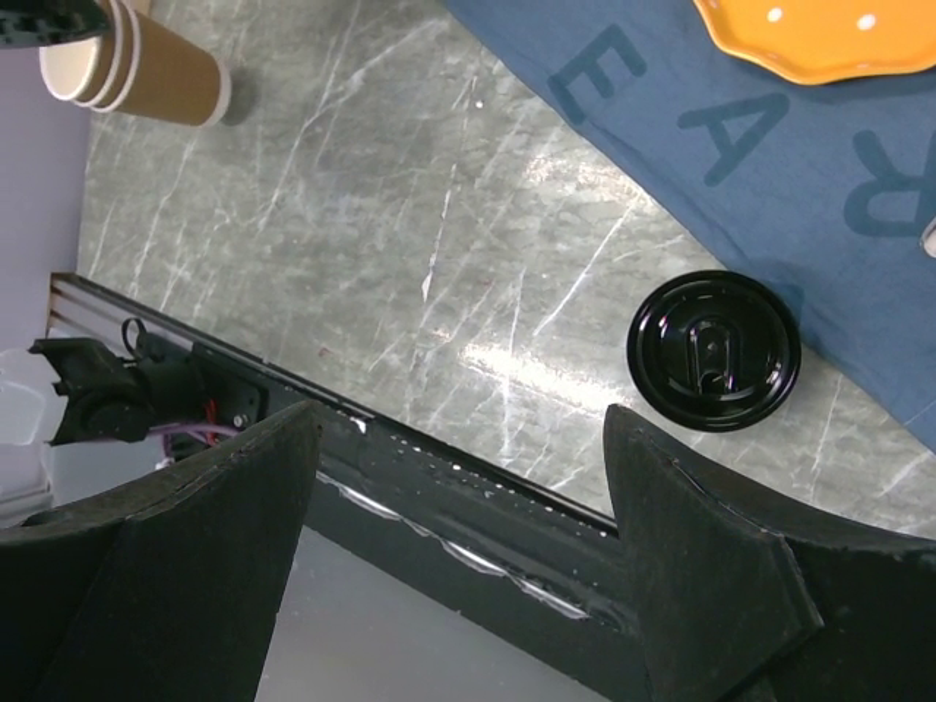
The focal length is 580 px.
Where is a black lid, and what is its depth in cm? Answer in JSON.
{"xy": [712, 340], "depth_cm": 33.0}
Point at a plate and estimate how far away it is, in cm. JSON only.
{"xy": [813, 43], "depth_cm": 31.1}
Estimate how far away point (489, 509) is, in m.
0.439
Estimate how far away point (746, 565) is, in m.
0.069
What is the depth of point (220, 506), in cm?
9.4
